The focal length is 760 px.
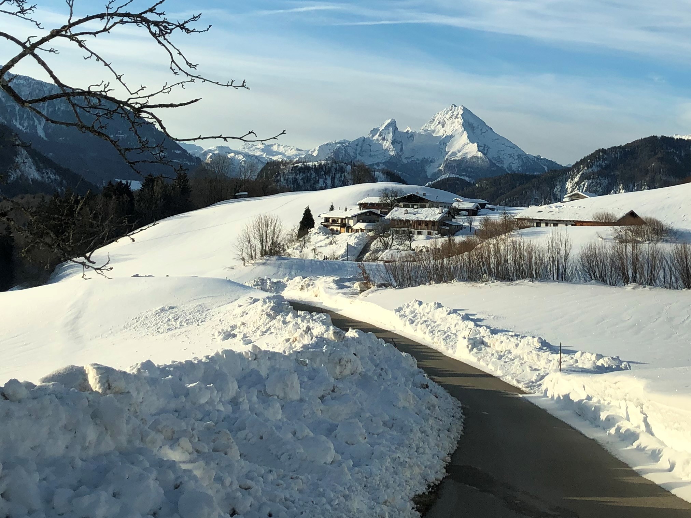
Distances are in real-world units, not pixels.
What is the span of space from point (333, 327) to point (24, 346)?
16129 millimetres

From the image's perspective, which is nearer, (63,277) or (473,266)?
(473,266)

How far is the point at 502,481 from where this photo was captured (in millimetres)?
8916

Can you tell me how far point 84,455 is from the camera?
21.8 feet

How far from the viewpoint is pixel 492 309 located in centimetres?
3497

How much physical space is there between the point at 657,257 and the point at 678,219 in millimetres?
27679

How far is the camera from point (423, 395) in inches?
522

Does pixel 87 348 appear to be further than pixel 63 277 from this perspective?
No

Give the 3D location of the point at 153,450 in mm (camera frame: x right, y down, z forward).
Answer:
(-1593, 1601, 7097)

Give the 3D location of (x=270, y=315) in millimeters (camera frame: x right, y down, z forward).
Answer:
(-2241, 1708, 24982)

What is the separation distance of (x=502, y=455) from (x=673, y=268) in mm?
40101

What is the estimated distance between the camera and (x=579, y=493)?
27.4 ft

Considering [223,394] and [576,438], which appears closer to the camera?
[223,394]

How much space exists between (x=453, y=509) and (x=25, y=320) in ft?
104

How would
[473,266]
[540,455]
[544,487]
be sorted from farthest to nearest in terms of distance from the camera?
[473,266], [540,455], [544,487]

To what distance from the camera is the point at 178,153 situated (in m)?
6.56

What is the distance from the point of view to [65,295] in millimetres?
39181

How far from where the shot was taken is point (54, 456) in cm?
644

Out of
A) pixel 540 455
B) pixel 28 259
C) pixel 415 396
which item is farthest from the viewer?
pixel 415 396

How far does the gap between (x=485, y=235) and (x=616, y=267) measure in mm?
23779

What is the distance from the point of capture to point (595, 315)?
104 feet

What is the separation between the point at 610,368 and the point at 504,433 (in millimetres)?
7462

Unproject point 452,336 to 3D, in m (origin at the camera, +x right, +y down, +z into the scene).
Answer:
(3.67, 2.58, 25.82)
